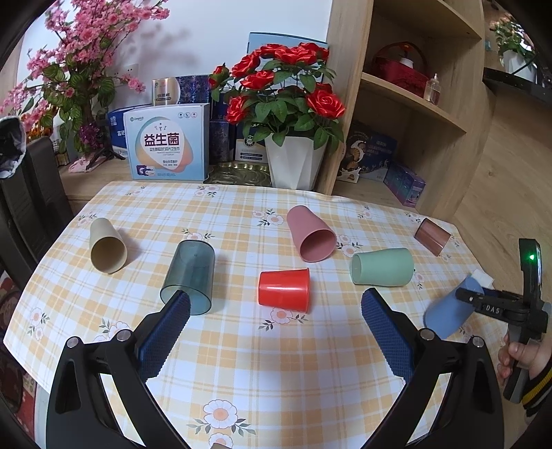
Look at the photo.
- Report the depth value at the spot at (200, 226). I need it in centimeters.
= 40.9
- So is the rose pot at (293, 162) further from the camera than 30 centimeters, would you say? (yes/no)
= yes
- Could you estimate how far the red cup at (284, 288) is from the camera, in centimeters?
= 26.3
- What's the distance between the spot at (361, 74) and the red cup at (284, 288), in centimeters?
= 46.3
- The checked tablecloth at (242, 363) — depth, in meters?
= 0.222
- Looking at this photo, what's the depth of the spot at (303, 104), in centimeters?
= 37.5
